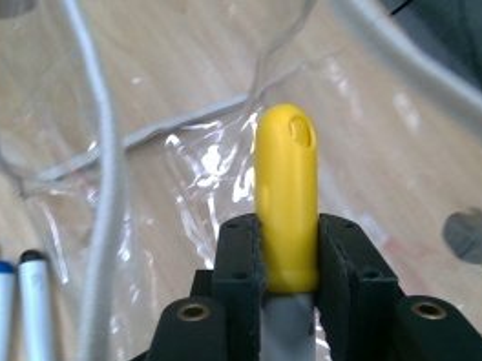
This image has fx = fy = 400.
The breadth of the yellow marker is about seventeen millimetres.
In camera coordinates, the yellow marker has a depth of one hundred fourteen millimetres.
